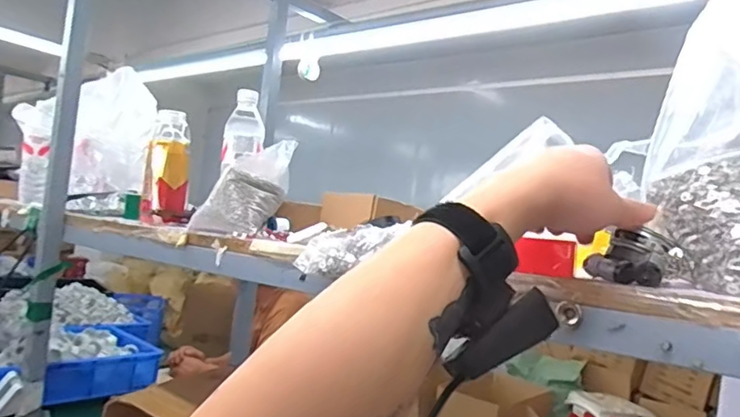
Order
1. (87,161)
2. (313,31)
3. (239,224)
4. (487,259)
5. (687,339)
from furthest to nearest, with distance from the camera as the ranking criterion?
(313,31)
(87,161)
(239,224)
(687,339)
(487,259)

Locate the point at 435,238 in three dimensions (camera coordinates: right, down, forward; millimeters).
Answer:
(36, 17, 307)

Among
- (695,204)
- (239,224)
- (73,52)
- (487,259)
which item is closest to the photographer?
(487,259)

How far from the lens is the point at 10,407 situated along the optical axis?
0.925 meters

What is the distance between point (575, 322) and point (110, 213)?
89.5cm

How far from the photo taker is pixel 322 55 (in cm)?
151.7

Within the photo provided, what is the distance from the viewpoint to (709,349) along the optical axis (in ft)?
1.144

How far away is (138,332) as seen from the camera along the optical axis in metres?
2.030

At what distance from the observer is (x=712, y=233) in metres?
0.410

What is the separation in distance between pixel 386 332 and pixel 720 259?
27.7cm

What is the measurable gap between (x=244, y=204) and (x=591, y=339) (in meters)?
0.504

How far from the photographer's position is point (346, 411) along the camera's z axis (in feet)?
0.830

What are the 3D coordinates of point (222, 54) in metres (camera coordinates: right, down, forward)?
(-0.453, -0.472, 1.712)

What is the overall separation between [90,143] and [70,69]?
288mm

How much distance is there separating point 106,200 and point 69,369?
2.300ft

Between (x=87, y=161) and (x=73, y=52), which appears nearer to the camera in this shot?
(x=73, y=52)

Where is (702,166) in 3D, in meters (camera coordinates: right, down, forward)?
(0.264, -0.033, 0.443)

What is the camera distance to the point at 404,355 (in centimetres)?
27.1

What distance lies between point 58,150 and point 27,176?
29.9cm

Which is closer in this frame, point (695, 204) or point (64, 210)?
point (695, 204)

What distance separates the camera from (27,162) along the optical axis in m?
1.173

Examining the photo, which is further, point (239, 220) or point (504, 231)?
point (239, 220)

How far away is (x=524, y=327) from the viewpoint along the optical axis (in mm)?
330
